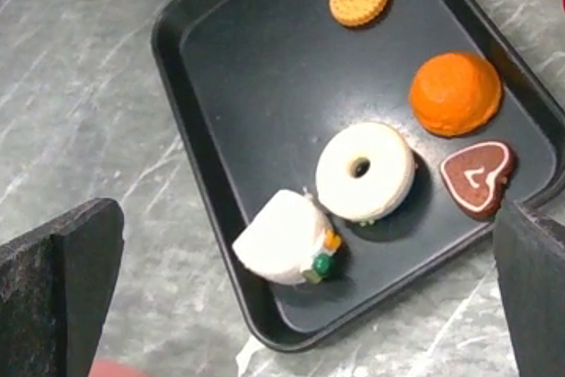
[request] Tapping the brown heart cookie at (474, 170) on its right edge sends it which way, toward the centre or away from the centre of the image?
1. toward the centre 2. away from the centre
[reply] 1
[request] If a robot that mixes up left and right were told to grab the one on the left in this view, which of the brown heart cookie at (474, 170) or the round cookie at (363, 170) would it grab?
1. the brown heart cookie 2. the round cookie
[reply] 1
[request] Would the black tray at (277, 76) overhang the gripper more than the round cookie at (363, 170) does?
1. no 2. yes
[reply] 2
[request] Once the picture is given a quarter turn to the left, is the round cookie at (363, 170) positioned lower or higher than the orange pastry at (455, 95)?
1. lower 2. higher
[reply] 1
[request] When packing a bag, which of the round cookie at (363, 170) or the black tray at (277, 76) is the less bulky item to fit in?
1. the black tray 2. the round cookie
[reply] 2
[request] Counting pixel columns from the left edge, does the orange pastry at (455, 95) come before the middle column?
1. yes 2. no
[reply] 2
